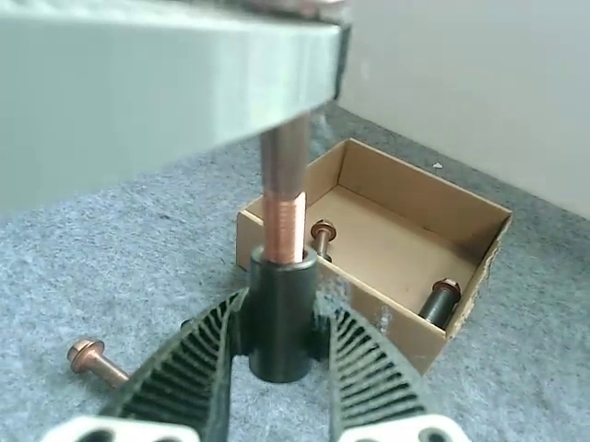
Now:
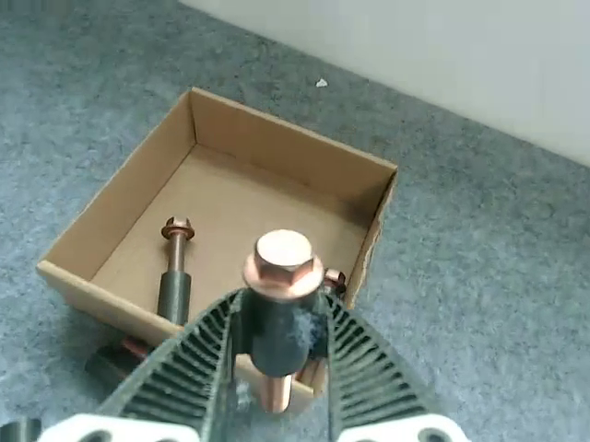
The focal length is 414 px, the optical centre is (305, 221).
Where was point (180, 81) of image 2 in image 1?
[326, 147]
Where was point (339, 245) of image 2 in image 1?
[451, 273]
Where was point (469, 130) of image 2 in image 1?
[568, 218]
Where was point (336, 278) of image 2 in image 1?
[453, 285]
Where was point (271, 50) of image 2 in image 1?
[397, 139]
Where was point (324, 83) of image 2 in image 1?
[440, 166]
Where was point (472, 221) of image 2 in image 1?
[574, 282]
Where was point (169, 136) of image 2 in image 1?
[327, 166]
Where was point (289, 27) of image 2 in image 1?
[415, 124]
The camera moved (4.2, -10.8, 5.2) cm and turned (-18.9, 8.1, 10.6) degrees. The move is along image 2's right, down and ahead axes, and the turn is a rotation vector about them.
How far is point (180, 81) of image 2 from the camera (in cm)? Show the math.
In image 1: (326, 147)
Lens distortion: small
Without the rotation = (326, 147) rotated by (18.9, -8.1, -10.6) degrees = (236, -6)
Disparity in y = -6 − 81 = -87 px
Pixels from centre = -6 − 221 = -227 px
Depth = (focal length × move down − pixels from centre × move ahead) / disparity = (414 × (-10.8) − (-227) × 5.2) / (-87) = (-4471.2 − (-1180.4)) / (-87) = -3290.8 / (-87) = 37.8 cm
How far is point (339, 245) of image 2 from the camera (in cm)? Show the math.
In image 1: (451, 273)
Lens distortion: small
Without the rotation = (451, 273) rotated by (18.9, -8.1, -10.6) degrees = (385, 114)
Disparity in y = 114 − 245 = -131 px
Pixels from centre = 114 − 221 = -107 px
Depth = (focal length × move down − pixels from centre × move ahead) / disparity = (414 × (-10.8) − (-107) × 5.2) / (-131) = (-4471.2 − (-556.4)) / (-131) = -3914.8 / (-131) = 29.9 cm
